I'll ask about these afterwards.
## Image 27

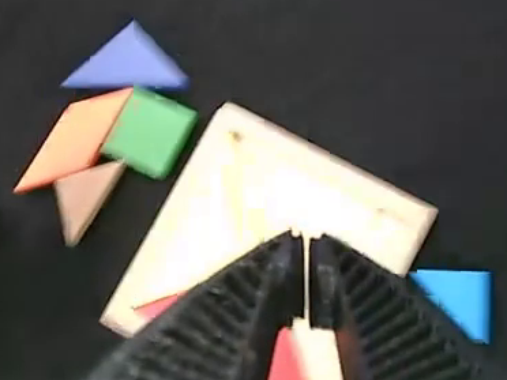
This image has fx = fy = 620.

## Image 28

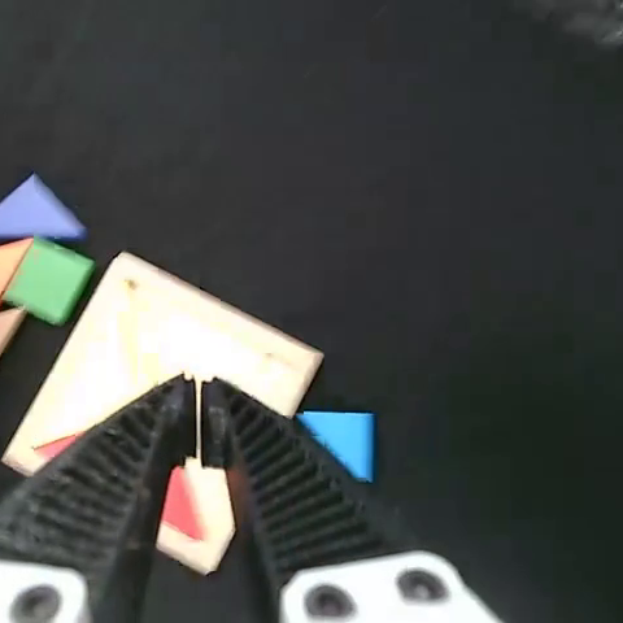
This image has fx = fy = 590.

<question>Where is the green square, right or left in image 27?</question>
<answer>left</answer>
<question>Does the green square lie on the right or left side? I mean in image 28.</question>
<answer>left</answer>
